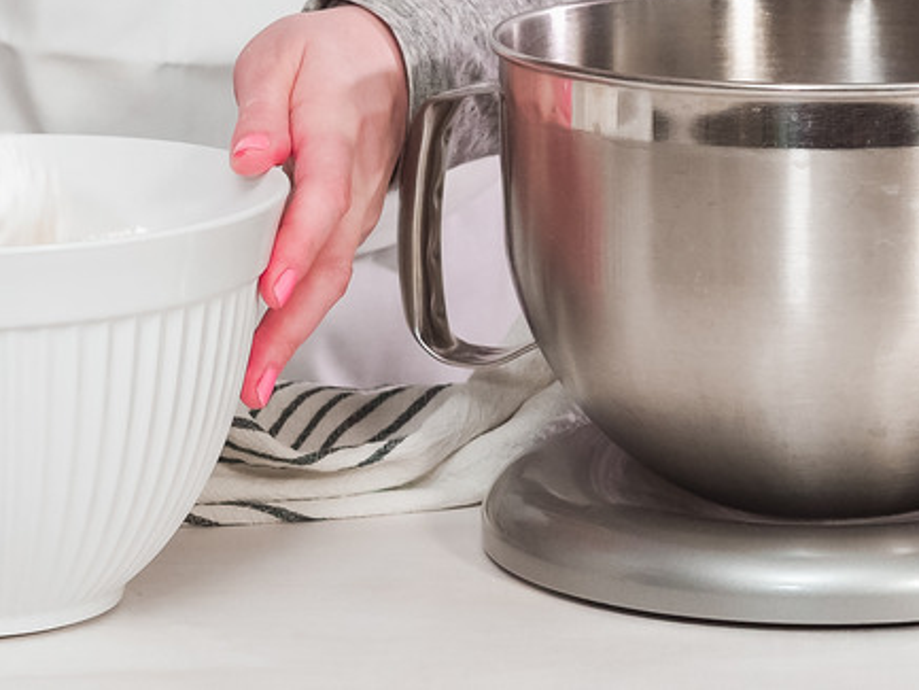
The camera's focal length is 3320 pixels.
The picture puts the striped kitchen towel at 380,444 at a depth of 1306 millimeters.
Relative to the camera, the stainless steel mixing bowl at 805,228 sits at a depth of 1141 millimeters.
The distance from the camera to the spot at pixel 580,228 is 1189 millimeters.
